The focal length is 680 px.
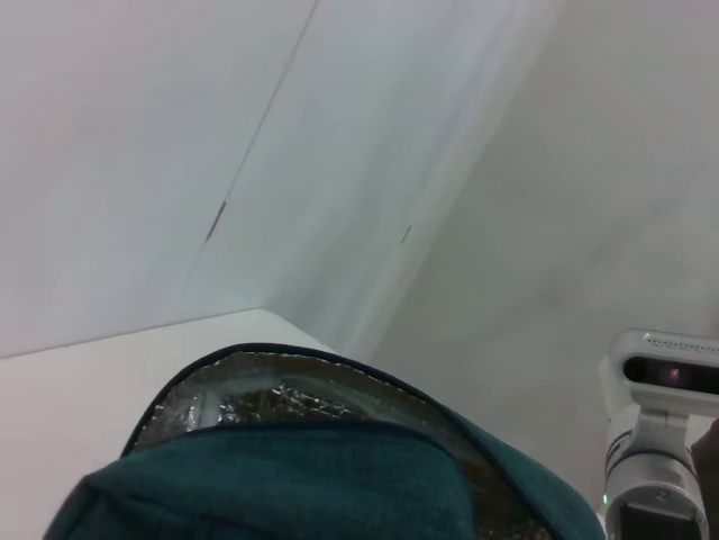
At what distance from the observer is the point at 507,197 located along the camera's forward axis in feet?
5.552

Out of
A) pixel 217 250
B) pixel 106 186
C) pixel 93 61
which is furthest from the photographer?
pixel 217 250

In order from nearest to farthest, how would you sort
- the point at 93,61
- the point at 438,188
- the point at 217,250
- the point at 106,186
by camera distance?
the point at 93,61, the point at 106,186, the point at 217,250, the point at 438,188

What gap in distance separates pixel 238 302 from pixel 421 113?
1.486 feet

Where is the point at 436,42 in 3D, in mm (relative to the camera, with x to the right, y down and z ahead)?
(118, -327, 972)

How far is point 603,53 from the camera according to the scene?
1.599m

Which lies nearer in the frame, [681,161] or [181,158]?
[181,158]

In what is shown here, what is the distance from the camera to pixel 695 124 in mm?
1564

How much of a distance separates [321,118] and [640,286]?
113.2 centimetres

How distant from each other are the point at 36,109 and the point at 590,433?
1.564 metres

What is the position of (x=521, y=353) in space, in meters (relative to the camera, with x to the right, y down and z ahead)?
(0.422, 0.201, 1.713)

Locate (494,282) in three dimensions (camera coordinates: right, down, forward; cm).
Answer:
(35.6, 2.4, 171.8)

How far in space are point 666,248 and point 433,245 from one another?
0.543m

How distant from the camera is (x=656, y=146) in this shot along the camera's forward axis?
62.65 inches

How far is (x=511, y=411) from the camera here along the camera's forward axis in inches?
68.17

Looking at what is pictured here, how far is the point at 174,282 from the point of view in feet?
2.238

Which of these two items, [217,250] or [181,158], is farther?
[217,250]

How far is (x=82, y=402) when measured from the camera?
524mm

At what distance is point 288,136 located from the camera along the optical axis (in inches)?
28.70

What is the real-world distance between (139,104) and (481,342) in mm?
1361

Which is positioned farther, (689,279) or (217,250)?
(689,279)

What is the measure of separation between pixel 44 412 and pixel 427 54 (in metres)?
0.704

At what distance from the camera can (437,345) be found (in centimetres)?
176.9
